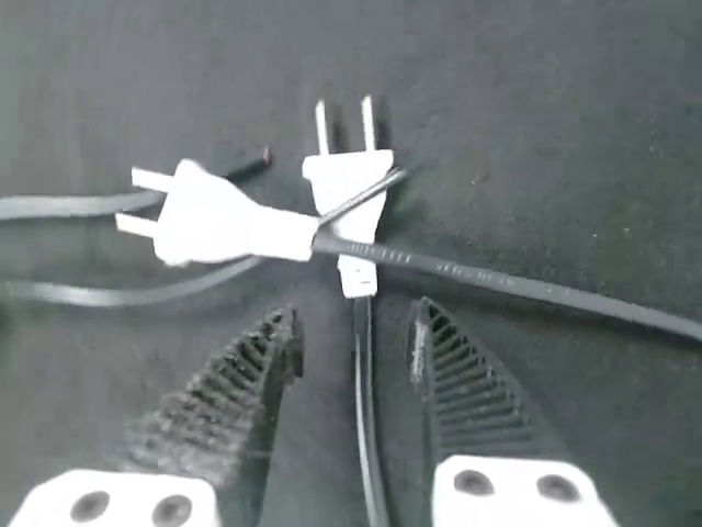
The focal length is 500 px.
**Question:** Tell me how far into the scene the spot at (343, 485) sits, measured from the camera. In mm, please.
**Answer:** It's 140 millimeters away.

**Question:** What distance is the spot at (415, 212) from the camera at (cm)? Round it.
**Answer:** It's about 14 centimeters away.

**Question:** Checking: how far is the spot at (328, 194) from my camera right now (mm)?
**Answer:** The camera is 137 millimeters from the spot at (328, 194).

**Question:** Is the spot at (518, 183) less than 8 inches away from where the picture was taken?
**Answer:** Yes

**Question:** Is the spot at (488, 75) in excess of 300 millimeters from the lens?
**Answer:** No

